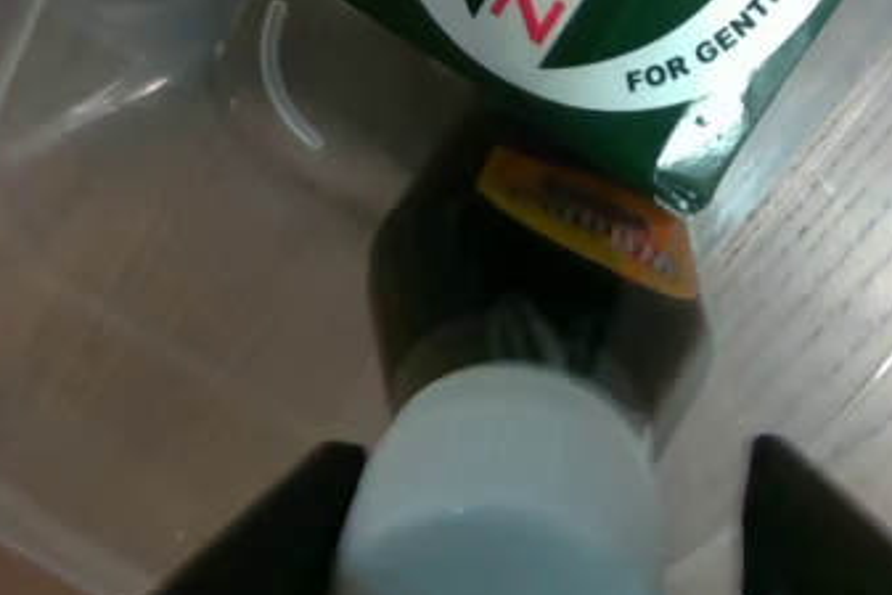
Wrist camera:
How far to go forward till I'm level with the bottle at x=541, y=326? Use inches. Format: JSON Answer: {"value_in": 0.4}
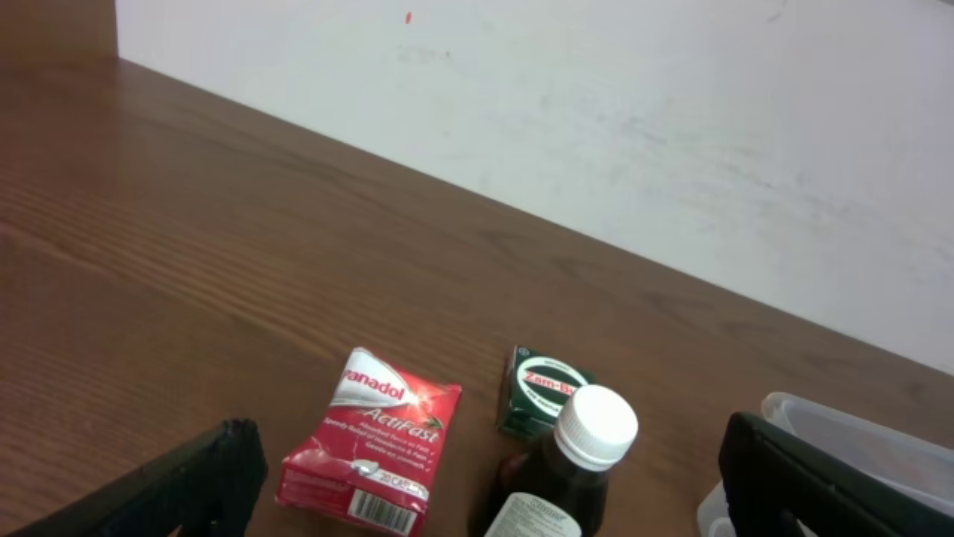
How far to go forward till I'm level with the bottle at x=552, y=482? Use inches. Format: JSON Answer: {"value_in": 2.9}
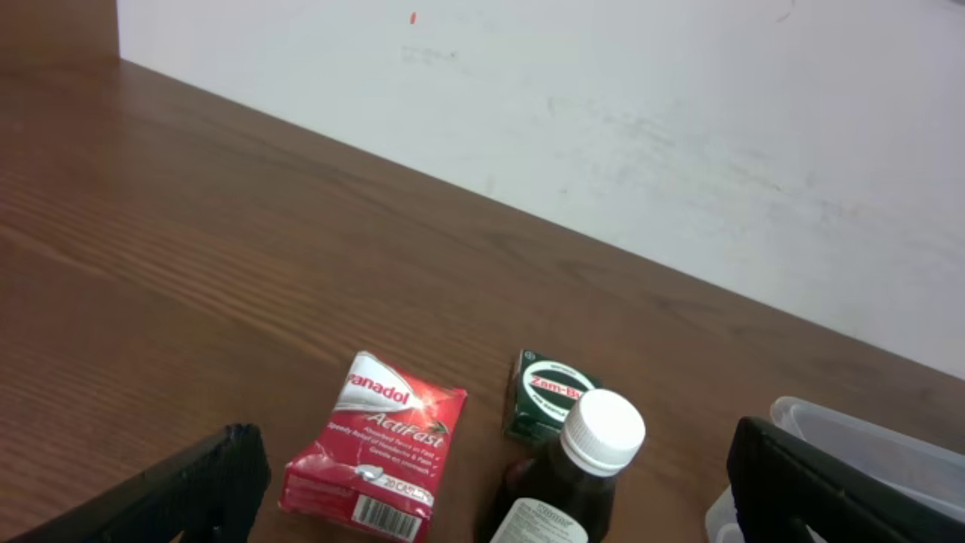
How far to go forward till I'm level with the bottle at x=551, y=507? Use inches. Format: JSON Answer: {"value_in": 2.8}
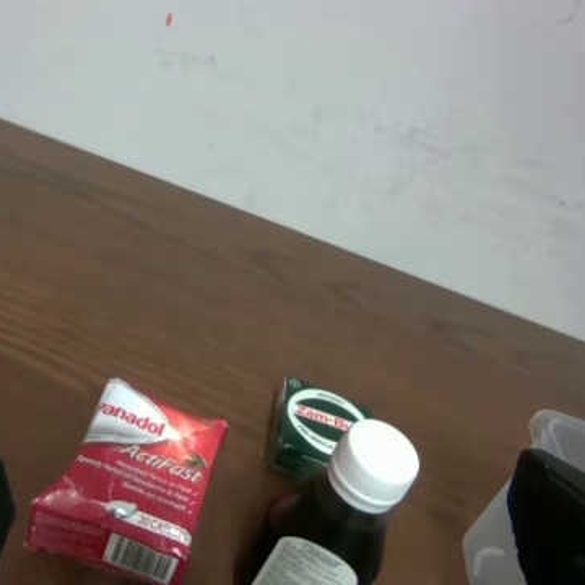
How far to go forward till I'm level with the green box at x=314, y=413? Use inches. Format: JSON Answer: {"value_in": 7.7}
